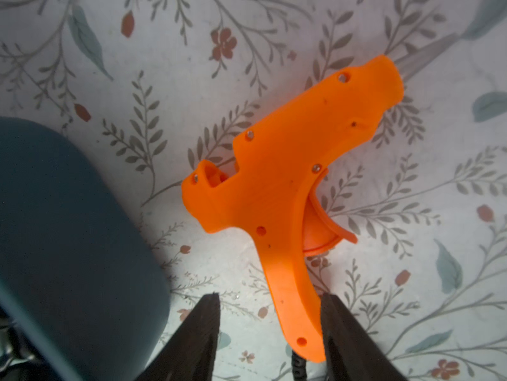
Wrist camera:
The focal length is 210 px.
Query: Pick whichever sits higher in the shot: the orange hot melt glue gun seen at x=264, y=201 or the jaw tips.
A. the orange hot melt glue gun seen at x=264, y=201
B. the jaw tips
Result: A. the orange hot melt glue gun seen at x=264, y=201
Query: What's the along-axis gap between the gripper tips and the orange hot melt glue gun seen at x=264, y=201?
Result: 19 millimeters
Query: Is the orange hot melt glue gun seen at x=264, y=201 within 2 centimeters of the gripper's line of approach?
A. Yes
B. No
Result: B. No
